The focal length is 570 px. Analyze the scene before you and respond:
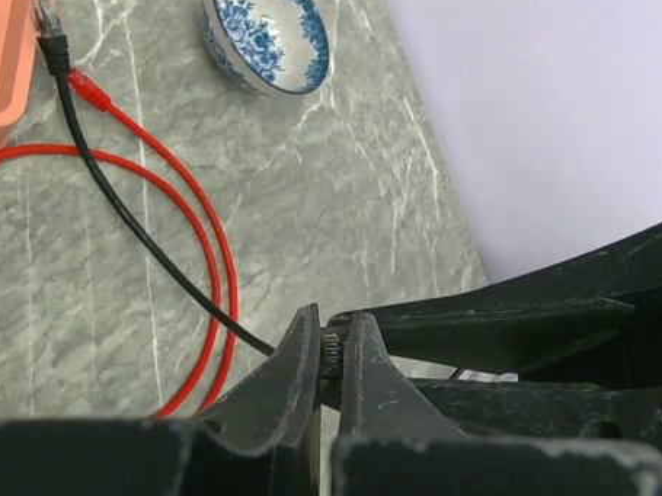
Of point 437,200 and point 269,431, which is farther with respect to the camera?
point 437,200

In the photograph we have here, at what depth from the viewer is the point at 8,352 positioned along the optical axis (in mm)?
317

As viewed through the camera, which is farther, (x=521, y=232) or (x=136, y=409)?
(x=521, y=232)

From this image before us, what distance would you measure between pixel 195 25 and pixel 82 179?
17.5 cm

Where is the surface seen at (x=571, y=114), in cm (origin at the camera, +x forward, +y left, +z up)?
(65.9, -28.5, 15.9)

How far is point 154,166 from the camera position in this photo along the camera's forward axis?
0.411 metres

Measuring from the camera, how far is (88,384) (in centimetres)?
34.4

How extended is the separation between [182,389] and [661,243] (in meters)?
0.318

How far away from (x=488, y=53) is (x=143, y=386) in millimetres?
557

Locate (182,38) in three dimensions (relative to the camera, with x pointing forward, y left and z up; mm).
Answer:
(454, 116, 164)

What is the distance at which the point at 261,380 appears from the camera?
0.096 m

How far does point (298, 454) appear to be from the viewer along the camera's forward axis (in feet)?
0.232

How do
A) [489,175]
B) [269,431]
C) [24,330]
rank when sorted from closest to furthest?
1. [269,431]
2. [24,330]
3. [489,175]

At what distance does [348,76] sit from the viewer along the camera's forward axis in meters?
0.608

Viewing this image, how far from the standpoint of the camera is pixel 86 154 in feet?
1.207

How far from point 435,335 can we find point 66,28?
340mm

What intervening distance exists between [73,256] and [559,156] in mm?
560

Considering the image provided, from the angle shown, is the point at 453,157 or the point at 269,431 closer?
the point at 269,431

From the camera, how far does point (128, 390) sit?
0.361m

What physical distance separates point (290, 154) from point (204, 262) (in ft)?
0.471

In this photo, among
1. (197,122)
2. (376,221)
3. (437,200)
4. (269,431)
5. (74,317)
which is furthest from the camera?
(437,200)

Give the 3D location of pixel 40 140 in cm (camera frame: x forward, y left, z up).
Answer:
(35.6, 17.7, 6.6)

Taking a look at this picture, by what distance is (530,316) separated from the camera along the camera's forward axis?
159 millimetres
